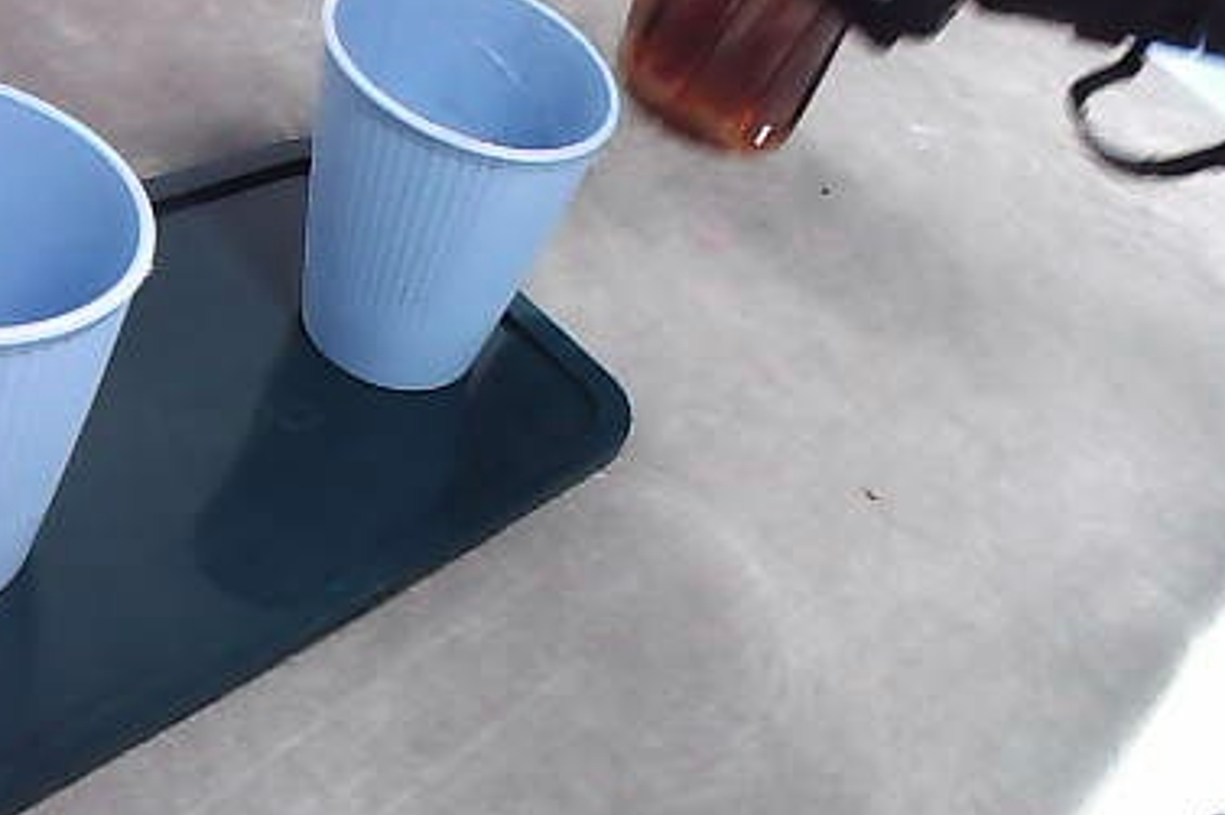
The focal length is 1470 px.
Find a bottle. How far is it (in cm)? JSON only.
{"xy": [729, 43], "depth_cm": 56.3}
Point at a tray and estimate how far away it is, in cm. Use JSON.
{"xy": [255, 495], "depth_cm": 42.0}
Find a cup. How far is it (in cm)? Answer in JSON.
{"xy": [469, 105], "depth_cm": 45.9}
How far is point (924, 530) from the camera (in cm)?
54.8
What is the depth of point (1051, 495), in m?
0.598
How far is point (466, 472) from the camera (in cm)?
46.0
